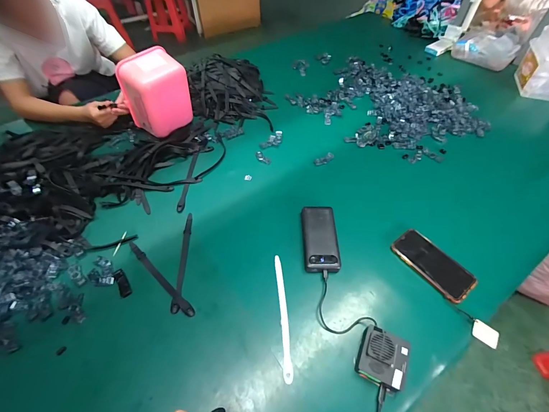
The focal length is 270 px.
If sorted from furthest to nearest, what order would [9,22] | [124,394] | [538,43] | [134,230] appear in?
[538,43], [9,22], [134,230], [124,394]

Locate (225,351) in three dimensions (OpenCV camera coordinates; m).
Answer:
(-0.085, 0.254, 0.478)

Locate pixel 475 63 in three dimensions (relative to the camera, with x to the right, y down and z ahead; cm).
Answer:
(81.7, -57.7, 110.7)

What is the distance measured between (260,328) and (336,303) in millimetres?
152

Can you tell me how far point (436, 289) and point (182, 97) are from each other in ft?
2.538

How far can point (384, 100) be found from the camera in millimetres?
922

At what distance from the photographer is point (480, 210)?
0.654 m

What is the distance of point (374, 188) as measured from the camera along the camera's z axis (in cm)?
70.8

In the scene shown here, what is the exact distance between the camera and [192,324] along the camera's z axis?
504mm

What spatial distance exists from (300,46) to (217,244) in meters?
1.029

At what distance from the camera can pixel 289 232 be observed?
2.045ft

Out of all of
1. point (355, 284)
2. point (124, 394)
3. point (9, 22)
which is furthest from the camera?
point (9, 22)

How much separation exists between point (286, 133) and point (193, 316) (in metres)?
0.566

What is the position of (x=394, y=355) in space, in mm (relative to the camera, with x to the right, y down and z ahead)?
(196, 243, 445)

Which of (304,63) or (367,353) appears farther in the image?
(304,63)

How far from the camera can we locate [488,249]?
0.592m

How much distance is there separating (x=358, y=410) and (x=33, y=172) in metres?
0.859

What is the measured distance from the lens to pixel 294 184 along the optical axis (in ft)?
2.309

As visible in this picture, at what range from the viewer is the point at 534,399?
3.419 feet

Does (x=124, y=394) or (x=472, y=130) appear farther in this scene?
(x=472, y=130)

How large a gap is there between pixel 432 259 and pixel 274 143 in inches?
19.62

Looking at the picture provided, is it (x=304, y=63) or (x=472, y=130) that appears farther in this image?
(x=304, y=63)

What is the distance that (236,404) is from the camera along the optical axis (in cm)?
43.4
